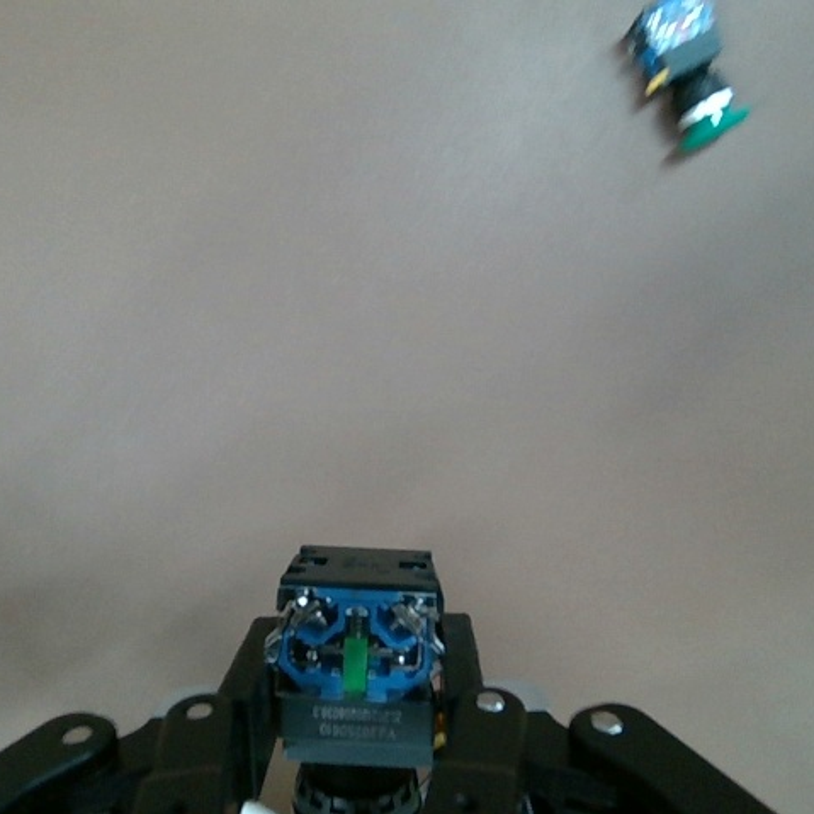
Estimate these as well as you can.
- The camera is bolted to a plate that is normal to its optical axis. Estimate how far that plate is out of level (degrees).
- 10°
